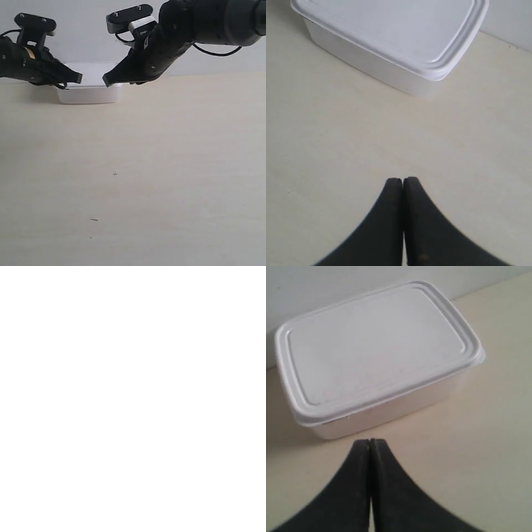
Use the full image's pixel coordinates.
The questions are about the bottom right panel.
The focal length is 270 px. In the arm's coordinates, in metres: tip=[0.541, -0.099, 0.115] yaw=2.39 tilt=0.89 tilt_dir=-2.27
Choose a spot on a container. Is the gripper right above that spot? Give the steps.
Container: pixel (379, 349)
Going straight down, the gripper lands at: (378, 503)
Error right in the picture ~ 0.005 m
Error up in the picture ~ 0.126 m
Picture right, in the arm's axes = (cos(yaw), sin(yaw)) = (cos(2.39), sin(2.39)) = (-0.731, 0.683)
Picture up, in the arm's axes = (-sin(yaw), cos(yaw)) = (-0.683, -0.731)
Move = error right * picture right + error up * picture up = 0.005 * (-0.731, 0.683) + 0.126 * (-0.683, -0.731) = (-0.090, -0.089) m
New position = tip + move = (0.541, -0.099) + (-0.090, -0.089) = (0.451, -0.188) m
Length of the move = sqrt((-0.090)**2 + (-0.089)**2) = 0.127 m
Lined up (within 0.02 m)? 0.127 >= 0.02, so no
